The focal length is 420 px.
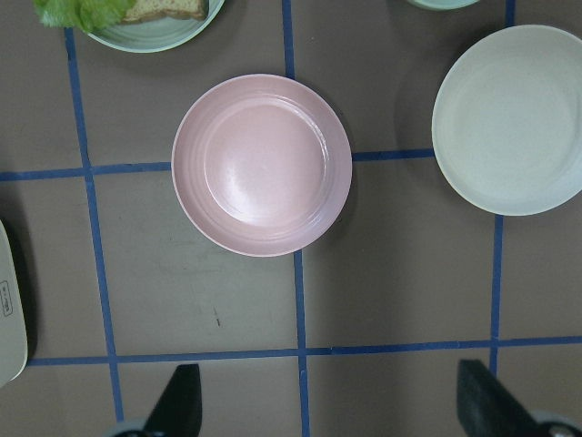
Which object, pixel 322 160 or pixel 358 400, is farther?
pixel 358 400

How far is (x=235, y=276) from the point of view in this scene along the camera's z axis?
0.520 metres

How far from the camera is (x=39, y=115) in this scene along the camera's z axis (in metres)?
0.489

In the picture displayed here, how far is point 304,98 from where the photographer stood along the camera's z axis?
477 millimetres

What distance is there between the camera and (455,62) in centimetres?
47.3

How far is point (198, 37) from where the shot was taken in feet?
1.549

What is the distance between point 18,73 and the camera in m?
0.481

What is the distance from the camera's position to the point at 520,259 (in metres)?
0.510

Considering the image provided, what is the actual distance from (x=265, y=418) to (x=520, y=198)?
0.419 metres

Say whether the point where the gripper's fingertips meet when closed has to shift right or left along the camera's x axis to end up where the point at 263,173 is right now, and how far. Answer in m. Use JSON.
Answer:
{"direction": "left", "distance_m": 0.049}

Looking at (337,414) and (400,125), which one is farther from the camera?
(337,414)

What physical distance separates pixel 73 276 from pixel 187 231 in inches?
6.14

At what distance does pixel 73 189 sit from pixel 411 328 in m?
0.447

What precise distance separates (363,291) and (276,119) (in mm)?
233

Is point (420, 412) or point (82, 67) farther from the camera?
point (420, 412)

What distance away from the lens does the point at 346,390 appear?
0.544 metres

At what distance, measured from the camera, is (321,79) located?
479 millimetres

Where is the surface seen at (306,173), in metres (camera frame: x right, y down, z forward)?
(0.013, -0.052, 0.497)

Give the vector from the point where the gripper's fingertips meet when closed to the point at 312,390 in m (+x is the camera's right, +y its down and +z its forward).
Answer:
(0.011, 0.164, 0.384)

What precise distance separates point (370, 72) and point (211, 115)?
0.613ft

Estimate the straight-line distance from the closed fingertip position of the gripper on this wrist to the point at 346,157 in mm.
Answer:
352

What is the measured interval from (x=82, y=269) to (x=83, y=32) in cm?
27.7

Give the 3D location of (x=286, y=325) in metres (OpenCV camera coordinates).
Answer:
(-0.010, 0.136, 0.530)

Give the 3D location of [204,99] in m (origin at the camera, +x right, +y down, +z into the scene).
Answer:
(-0.102, -0.132, 0.472)

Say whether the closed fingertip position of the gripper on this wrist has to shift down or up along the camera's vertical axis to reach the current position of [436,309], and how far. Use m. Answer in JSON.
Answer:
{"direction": "down", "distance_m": 0.056}
